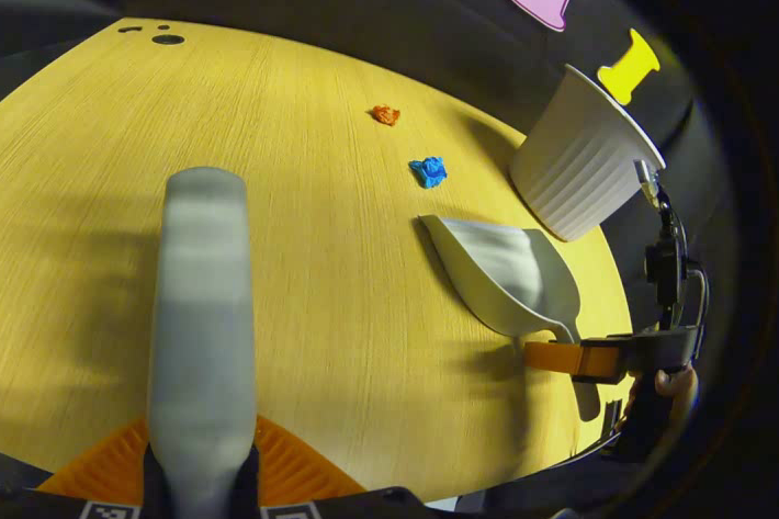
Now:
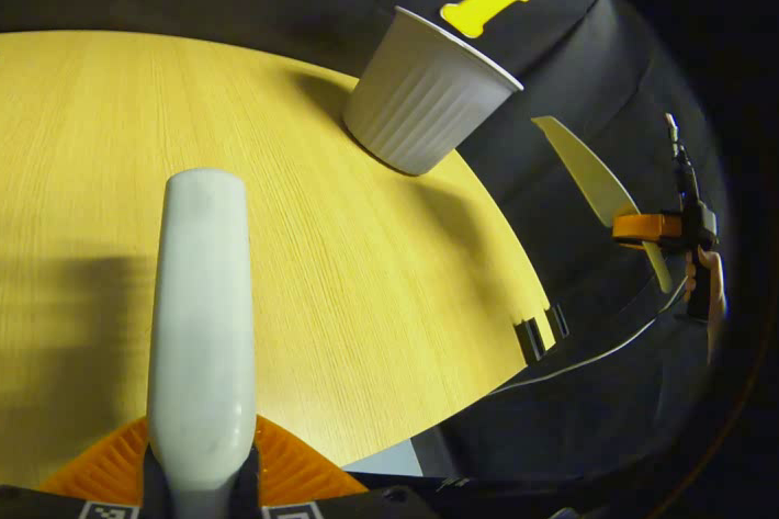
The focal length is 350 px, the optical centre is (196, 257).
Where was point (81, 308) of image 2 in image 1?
hidden
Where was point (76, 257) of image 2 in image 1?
hidden
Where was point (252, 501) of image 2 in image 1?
on the gripper
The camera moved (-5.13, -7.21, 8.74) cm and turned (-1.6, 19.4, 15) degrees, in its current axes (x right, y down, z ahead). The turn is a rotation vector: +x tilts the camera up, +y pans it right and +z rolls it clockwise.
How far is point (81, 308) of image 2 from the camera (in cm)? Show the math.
Match in image 1: hidden, so can't triangulate
Depth ≈ 23.1 cm
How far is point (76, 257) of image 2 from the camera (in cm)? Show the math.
Match in image 1: hidden, so can't triangulate
Depth ≈ 25.2 cm
